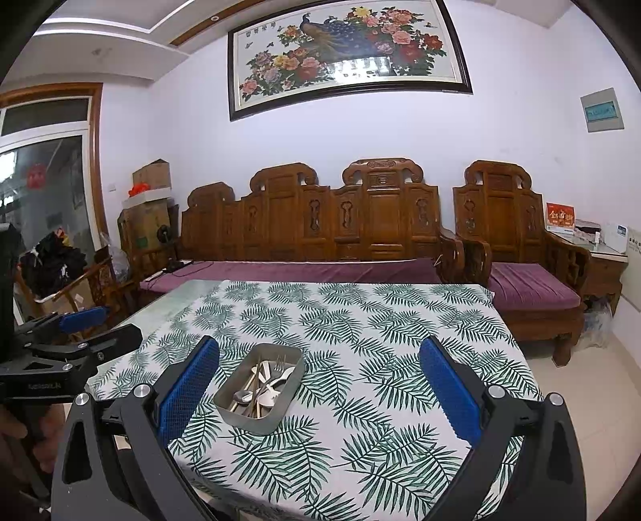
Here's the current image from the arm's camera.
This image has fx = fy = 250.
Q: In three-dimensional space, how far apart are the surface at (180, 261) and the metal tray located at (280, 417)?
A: 1965mm
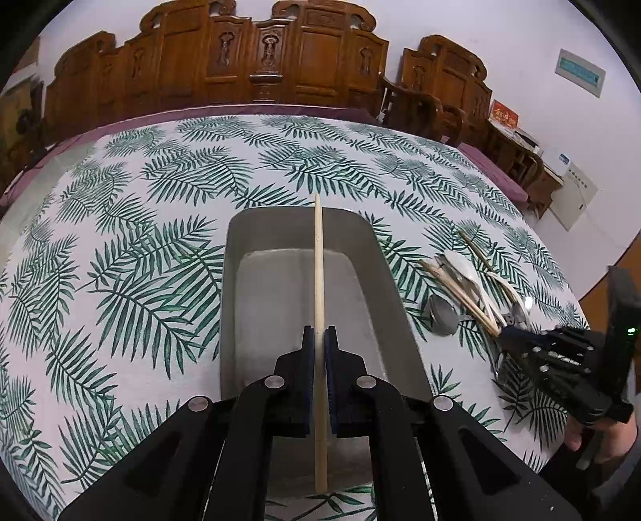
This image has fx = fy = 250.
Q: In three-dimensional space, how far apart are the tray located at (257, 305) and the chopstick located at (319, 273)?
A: 82mm
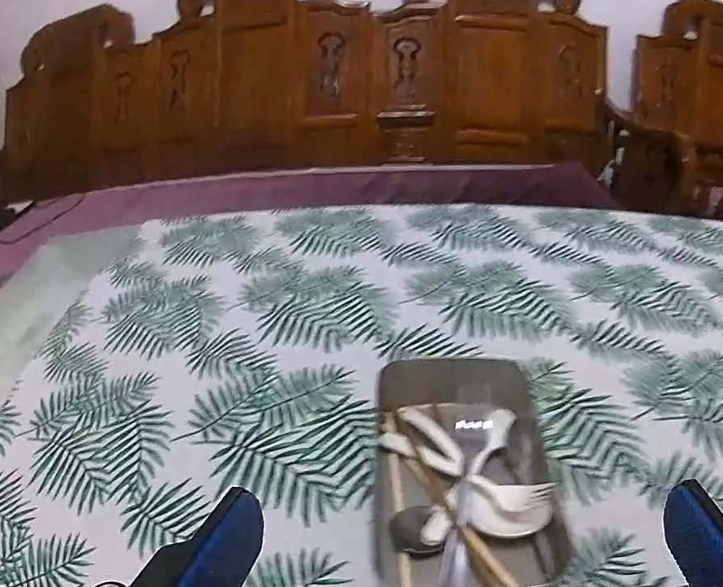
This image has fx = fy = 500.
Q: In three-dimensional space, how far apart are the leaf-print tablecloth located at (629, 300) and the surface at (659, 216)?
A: 347mm
